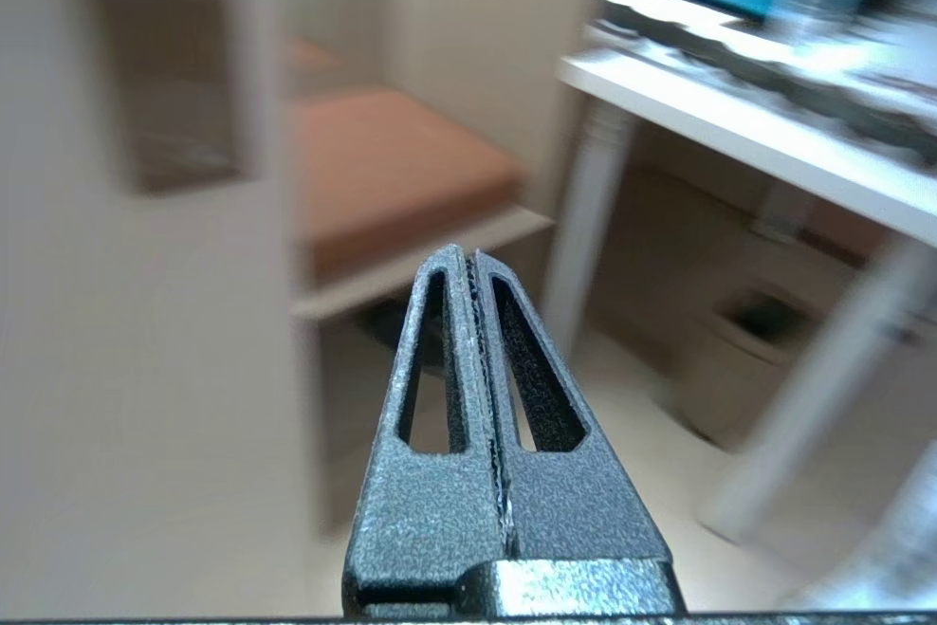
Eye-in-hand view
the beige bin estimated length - 0.336 m
